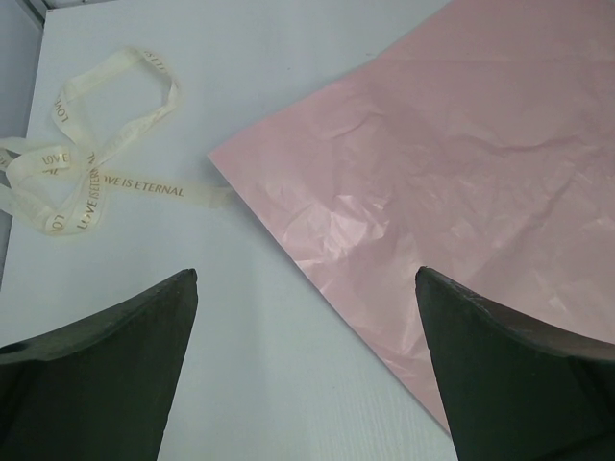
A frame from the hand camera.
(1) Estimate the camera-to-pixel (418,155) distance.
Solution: 421 millimeters.
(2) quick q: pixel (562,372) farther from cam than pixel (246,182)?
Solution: No.
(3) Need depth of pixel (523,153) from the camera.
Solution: 420 millimeters.
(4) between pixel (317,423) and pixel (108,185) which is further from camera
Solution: Pixel (108,185).
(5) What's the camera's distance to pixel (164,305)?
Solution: 115 millimeters.
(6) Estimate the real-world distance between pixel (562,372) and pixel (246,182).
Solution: 330 millimeters.
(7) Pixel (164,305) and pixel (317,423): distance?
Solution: 265 millimeters.
